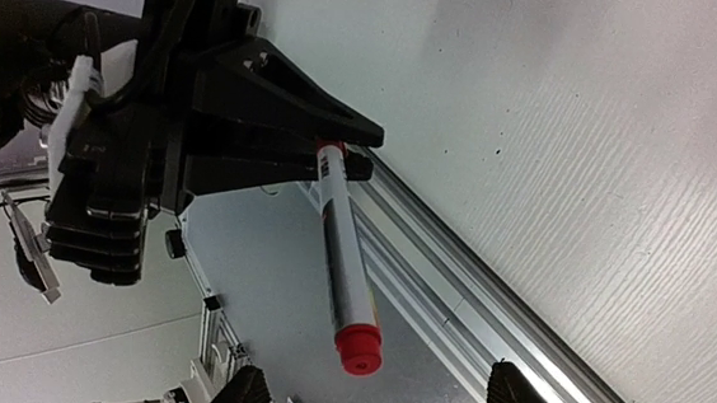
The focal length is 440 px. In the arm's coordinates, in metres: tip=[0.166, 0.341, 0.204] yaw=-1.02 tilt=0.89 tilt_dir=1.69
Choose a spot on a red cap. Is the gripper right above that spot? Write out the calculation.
Red cap: at (357, 341)
Going straight down, the gripper lands at: (638, 218)
Offset right in the picture: about -0.003 m
Offset up in the picture: about 0.012 m (as if seen from straight overhead; perspective puts the point's pixel below the landing spot)
Picture right, in the arm's axes = (cos(yaw), sin(yaw)) = (cos(-1.02), sin(-1.02)) = (0.523, -0.852)
Picture up, in the arm's axes = (-sin(yaw), cos(yaw)) = (0.852, 0.523)
Move = offset right * picture right + offset up * picture up = -0.003 * (0.523, -0.852) + 0.012 * (0.852, 0.523) = (0.009, 0.009) m
Goal = tip + move = (0.166, 0.341) + (0.009, 0.009) = (0.175, 0.350) m
Length of the move = sqrt(0.009^2 + 0.009^2) = 0.013 m
Lined up (within 0.02 m)? 0.013 < 0.02, so yes
